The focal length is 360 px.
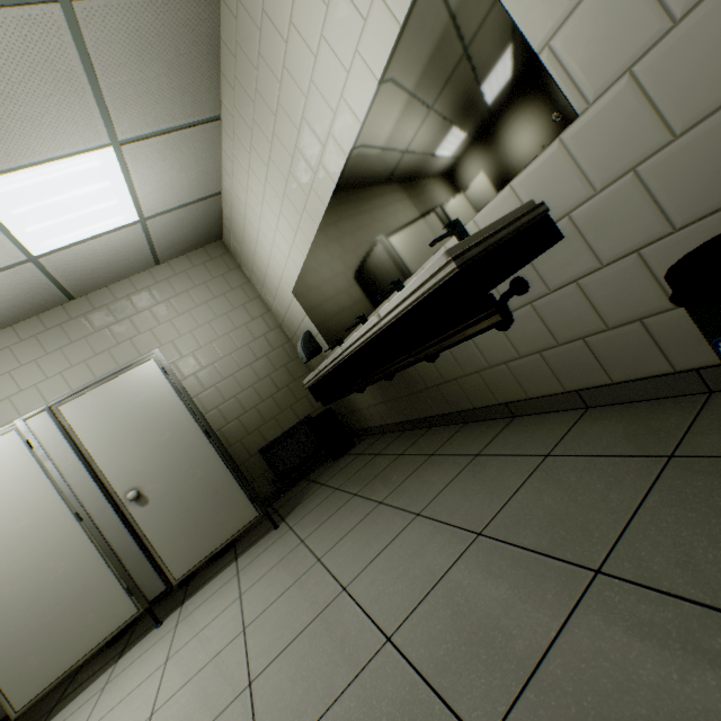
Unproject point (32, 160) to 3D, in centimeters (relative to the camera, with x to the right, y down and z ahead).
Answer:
(-230, -140, 253)

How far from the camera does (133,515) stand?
9.68 feet

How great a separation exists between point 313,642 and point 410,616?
485 mm

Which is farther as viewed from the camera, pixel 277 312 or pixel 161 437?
pixel 277 312

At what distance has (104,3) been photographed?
2016mm

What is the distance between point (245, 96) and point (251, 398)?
3172 millimetres

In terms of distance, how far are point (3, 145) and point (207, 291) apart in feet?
8.15

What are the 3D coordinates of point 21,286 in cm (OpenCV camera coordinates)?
(-330, -72, 351)

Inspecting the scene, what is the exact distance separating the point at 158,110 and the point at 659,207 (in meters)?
3.30

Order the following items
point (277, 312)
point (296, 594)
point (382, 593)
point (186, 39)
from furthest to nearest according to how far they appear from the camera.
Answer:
point (277, 312), point (186, 39), point (296, 594), point (382, 593)

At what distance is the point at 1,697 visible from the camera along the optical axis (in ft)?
7.75

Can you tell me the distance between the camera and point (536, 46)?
1.22 meters

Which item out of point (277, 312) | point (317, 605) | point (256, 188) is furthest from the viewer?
point (277, 312)

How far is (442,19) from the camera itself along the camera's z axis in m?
1.40

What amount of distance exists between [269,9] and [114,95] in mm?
1255

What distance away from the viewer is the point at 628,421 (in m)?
1.49

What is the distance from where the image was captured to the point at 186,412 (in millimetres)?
3260

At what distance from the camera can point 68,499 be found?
2822mm

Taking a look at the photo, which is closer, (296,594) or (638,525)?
(638,525)

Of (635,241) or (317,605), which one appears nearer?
(635,241)

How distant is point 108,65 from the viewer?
2.30 meters

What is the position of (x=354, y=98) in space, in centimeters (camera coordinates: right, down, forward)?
(-3, -140, 193)

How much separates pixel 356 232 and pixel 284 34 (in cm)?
116
